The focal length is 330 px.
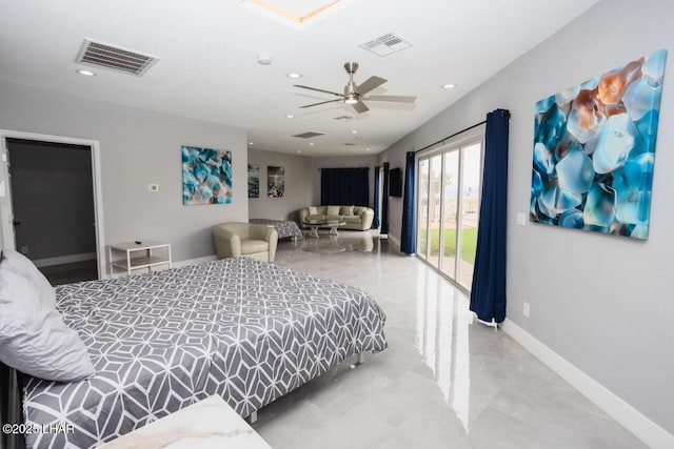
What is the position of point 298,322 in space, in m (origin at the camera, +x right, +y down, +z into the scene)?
(-0.24, 0.62, 2.06)

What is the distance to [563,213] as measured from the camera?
7.87 feet

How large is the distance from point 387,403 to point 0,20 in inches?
150

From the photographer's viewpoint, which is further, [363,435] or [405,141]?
[405,141]

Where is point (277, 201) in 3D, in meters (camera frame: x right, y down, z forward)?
(-1.90, -0.74, 10.42)

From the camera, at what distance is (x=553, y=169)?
2486mm

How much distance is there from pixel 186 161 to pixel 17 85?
2.11 meters

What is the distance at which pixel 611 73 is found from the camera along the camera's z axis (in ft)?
6.56

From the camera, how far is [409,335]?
3.09 m

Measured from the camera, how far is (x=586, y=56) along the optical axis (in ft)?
7.30

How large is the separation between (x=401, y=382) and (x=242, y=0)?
9.24 feet

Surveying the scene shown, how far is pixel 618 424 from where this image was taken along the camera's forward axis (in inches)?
76.3

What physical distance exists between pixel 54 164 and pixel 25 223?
3.71 ft

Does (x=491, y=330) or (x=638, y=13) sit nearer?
(x=638, y=13)

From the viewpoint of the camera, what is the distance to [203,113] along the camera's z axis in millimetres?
5035

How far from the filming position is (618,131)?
193 cm

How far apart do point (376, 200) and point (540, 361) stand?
28.0 feet

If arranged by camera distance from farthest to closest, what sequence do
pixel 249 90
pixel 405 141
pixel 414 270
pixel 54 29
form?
pixel 405 141 → pixel 414 270 → pixel 249 90 → pixel 54 29

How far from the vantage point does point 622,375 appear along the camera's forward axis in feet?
6.43

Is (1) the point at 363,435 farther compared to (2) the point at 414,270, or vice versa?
(2) the point at 414,270

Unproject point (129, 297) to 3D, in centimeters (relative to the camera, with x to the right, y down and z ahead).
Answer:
(-149, 52, 233)

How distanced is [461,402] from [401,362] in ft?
1.89

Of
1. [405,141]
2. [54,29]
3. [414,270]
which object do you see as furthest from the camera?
[405,141]
